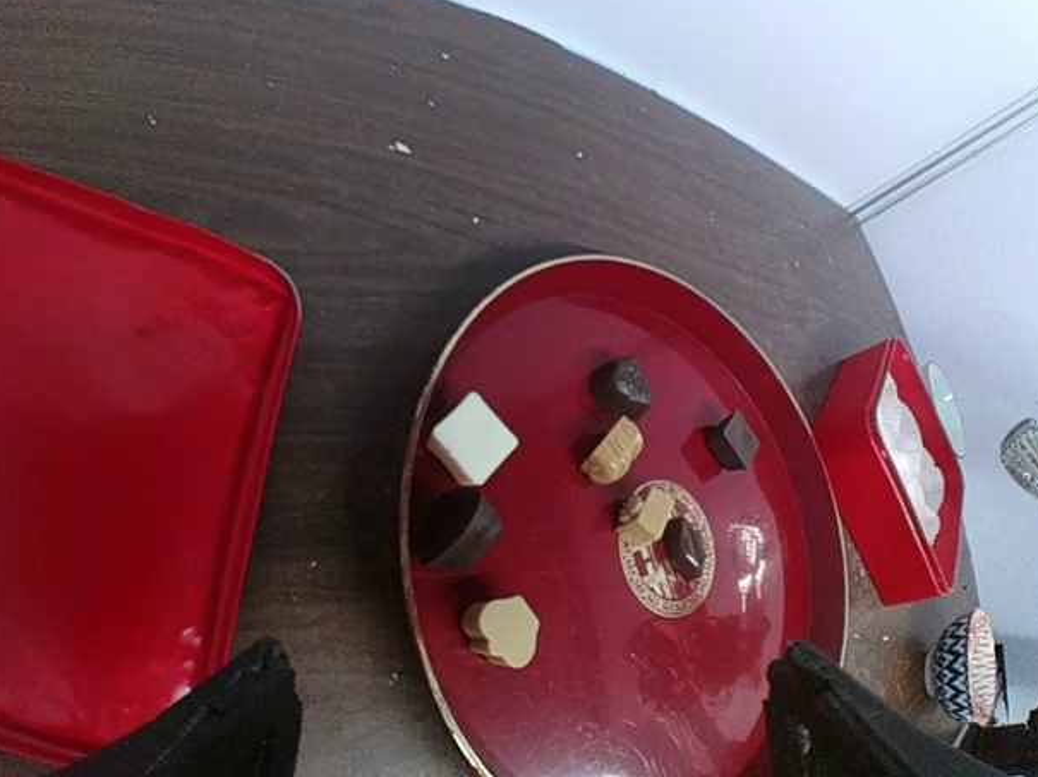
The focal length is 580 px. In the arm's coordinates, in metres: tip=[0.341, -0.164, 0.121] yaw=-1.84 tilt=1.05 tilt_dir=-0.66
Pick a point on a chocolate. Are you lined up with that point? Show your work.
Chocolate: at (621, 391)
Spot straight below the gripper: (352, 668)
Gap right in the image ≈ 0.110 m
Gap up in the image ≈ 0.131 m
Image right, in the arm's axes = (cos(yaw), sin(yaw)) = (cos(-1.84), sin(-1.84)) = (-0.266, -0.964)
Image up, in the arm's axes = (-sin(yaw), cos(yaw)) = (0.964, -0.266)
Move = gap right × image right + gap up × image up = 0.110 × (-0.266, -0.964) + 0.131 × (0.964, -0.266) = (0.097, -0.141) m
Target = tip + move = (0.341, -0.164) + (0.097, -0.141) = (0.438, -0.305) m
Length of the move = √(0.097² + (-0.141)²) = 0.171 m
Lined up (within 0.02 m)? 0.171 ≥ 0.02, so no
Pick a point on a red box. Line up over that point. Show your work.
Red box: at (911, 570)
Spot straight below the gripper: (352, 668)
Gap right in the image ≈ 0.411 m
Gap up in the image ≈ 0.054 m
Image right, in the arm's axes = (cos(yaw), sin(yaw)) = (cos(-1.84), sin(-1.84)) = (-0.266, -0.964)
Image up, in the arm's axes = (-sin(yaw), cos(yaw)) = (0.964, -0.266)
Move = gap right × image right + gap up × image up = 0.411 × (-0.266, -0.964) + 0.054 × (0.964, -0.266) = (-0.057, -0.411) m
Target = tip + move = (0.341, -0.164) + (-0.057, -0.411) = (0.284, -0.575) m
Length of the move = √((-0.057)² + (-0.411)²) = 0.415 m
Lined up to begin with (within 0.02 m)? 0.415 ≥ 0.02, so no
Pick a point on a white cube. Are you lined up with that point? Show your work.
White cube: at (472, 441)
Spot straight below the gripper: (352, 668)
Gap right in the image ≈ 0.031 m
Gap up in the image ≈ 0.086 m
Image right, in the arm's axes = (cos(yaw), sin(yaw)) = (cos(-1.84), sin(-1.84)) = (-0.266, -0.964)
Image up, in the arm's axes = (-sin(yaw), cos(yaw)) = (0.964, -0.266)
Move = gap right × image right + gap up × image up = 0.031 × (-0.266, -0.964) + 0.086 × (0.964, -0.266) = (0.075, -0.053) m
Target = tip + move = (0.341, -0.164) + (0.075, -0.053) = (0.416, -0.217) m
Length of the move = √(0.075² + (-0.053)²) = 0.092 m
Lined up (within 0.02 m)? 0.092 ≥ 0.02, so no
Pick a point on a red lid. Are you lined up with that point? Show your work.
Red lid: at (129, 338)
Spot straight below the gripper: (352, 668)
Gap right in the image ≈ -0.100 m
Gap up in the image ≈ 0.096 m
Image right, in the arm's axes = (cos(yaw), sin(yaw)) = (cos(-1.84), sin(-1.84)) = (-0.266, -0.964)
Image up, in the arm's axes = (-sin(yaw), cos(yaw)) = (0.964, -0.266)
Move = gap right × image right + gap up × image up = -0.100 × (-0.266, -0.964) + 0.096 × (0.964, -0.266) = (0.119, 0.071) m
Target = tip + move = (0.341, -0.164) + (0.119, 0.071) = (0.460, -0.093) m
Length of the move = √(0.119² + 0.071²) = 0.139 m
Lined up (within 0.02 m)? 0.139 ≥ 0.02, so no
